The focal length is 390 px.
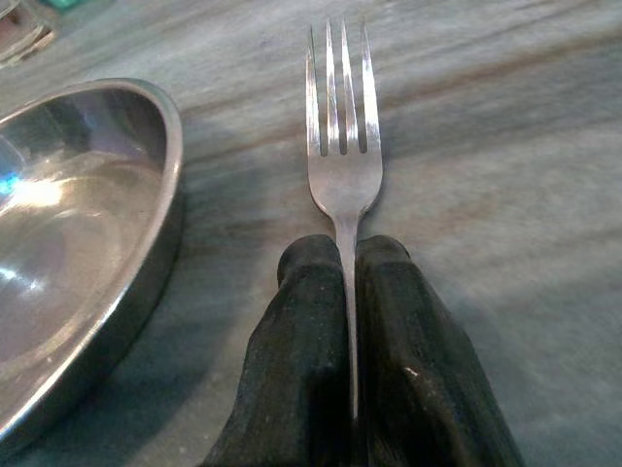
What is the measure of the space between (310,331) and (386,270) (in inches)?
0.99

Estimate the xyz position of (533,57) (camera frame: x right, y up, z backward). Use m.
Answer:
(0.070, 0.053, -0.123)

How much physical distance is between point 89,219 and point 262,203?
0.228 ft

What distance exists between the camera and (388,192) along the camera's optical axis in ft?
0.373

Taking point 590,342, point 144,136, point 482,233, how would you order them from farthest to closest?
point 144,136
point 482,233
point 590,342

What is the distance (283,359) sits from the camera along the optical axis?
0.058 metres

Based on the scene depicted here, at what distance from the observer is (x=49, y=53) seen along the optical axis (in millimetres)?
286

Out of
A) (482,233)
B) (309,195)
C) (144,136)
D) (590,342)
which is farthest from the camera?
(144,136)

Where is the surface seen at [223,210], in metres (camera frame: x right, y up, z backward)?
(-0.028, 0.006, -0.127)

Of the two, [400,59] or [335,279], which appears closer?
[335,279]

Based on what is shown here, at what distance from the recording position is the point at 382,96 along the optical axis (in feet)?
0.439

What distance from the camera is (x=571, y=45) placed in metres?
0.120

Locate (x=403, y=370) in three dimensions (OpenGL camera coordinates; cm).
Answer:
(1.4, -2.1, -5.8)

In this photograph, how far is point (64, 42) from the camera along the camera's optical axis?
11.42 inches

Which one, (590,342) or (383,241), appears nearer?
(590,342)

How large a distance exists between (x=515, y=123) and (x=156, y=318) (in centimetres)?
11.4

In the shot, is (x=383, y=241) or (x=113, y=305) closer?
(x=113, y=305)

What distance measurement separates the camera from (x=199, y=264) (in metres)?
0.117

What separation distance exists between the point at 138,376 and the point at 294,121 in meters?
0.094

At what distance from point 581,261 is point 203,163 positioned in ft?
0.389

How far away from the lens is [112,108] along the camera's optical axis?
0.468ft

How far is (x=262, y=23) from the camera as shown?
199 millimetres

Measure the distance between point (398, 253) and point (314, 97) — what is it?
0.078 m
